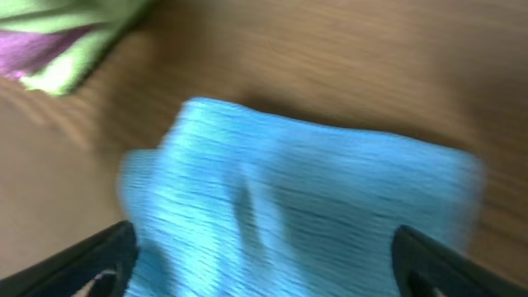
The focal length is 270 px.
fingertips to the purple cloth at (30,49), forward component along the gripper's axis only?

150 millimetres

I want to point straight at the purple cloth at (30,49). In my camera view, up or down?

Up

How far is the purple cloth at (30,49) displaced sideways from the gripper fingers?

Left: 184 millimetres

